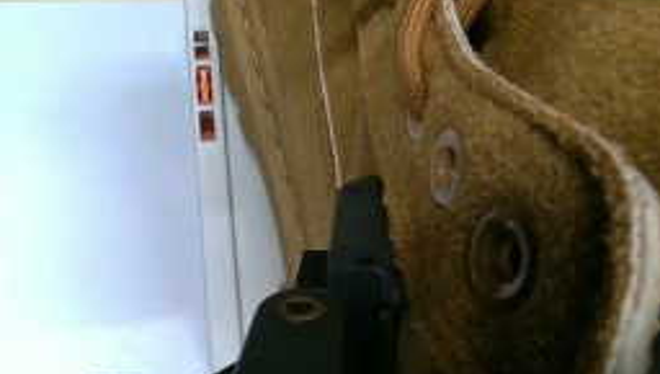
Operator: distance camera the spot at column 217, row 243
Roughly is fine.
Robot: Somewhere near 18 centimeters.
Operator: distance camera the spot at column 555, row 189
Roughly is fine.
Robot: Somewhere near 6 centimeters.
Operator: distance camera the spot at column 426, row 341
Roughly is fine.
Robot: Somewhere near 7 centimeters.
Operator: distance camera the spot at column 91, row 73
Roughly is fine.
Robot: Somewhere near 35 centimeters.
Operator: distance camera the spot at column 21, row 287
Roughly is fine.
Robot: Somewhere near 32 centimeters.
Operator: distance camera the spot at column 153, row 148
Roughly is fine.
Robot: Somewhere near 35 centimeters.
